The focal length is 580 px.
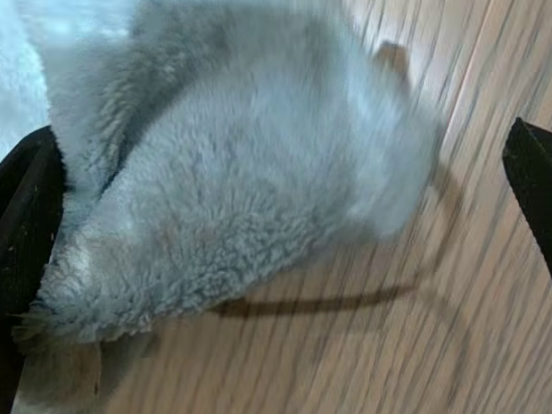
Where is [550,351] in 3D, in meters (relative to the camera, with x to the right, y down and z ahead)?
(0.116, 0.061, 0.254)

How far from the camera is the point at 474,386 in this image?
25.8 centimetres

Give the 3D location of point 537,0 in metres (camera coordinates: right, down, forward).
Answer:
(0.094, -0.075, 0.205)

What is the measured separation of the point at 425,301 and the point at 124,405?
134mm

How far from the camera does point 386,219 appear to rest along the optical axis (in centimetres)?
22.4

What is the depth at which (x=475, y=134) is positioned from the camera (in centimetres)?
22.1

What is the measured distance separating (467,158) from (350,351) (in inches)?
3.66

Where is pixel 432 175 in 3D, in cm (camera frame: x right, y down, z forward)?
(5.9, -1.3, 22.3)

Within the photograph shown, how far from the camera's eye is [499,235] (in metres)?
0.235

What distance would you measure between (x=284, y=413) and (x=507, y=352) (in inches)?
3.90

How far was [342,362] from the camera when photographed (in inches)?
9.80

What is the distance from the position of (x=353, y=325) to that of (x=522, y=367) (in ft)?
0.254

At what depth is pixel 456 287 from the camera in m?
0.241

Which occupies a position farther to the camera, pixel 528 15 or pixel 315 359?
pixel 315 359

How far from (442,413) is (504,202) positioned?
9.8 centimetres

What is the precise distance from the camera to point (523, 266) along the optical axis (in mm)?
240

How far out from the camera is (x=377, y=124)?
20.5 centimetres

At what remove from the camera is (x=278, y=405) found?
0.254 meters

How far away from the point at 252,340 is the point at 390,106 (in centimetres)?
11.0

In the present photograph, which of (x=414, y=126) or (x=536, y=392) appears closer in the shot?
(x=414, y=126)

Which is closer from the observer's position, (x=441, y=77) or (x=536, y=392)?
(x=441, y=77)
